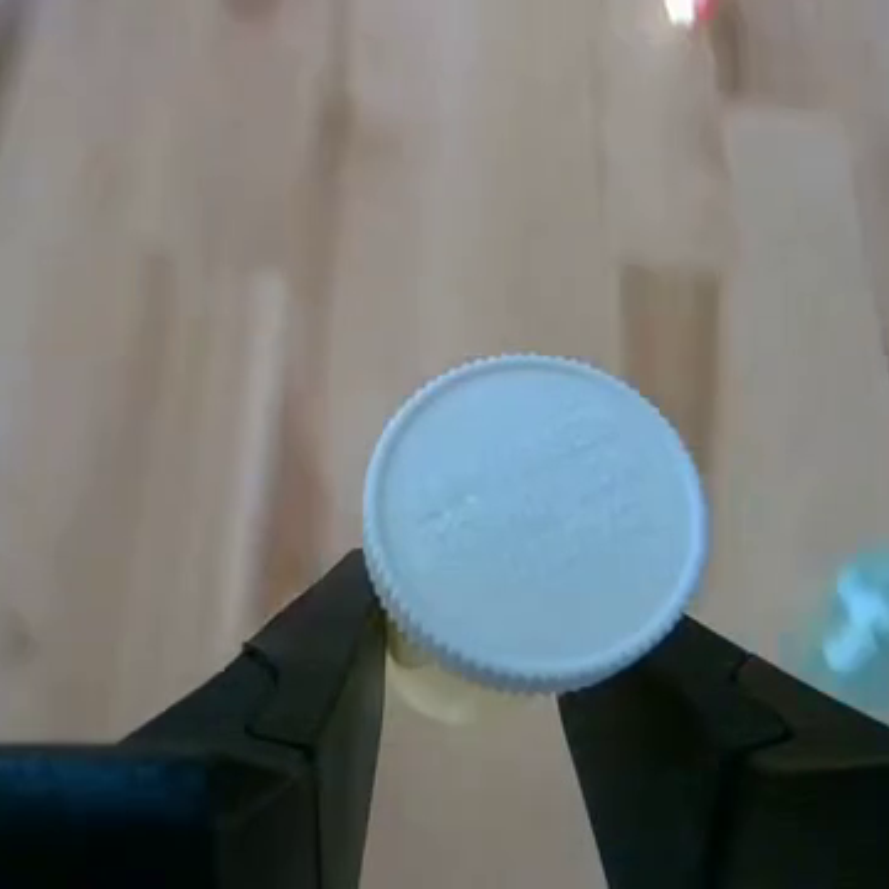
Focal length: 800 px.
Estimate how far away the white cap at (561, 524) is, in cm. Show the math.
Real size: about 2.9 cm
Edges: (364, 524), (705, 524)
Size in the image = 705 - 364 = 341 px
Distance = focal length * real size / size in the image = 800 * 2.9 / 341 = 6.8 cm
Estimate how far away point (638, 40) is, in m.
0.274
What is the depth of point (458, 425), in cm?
7.0
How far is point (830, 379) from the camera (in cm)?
23.2
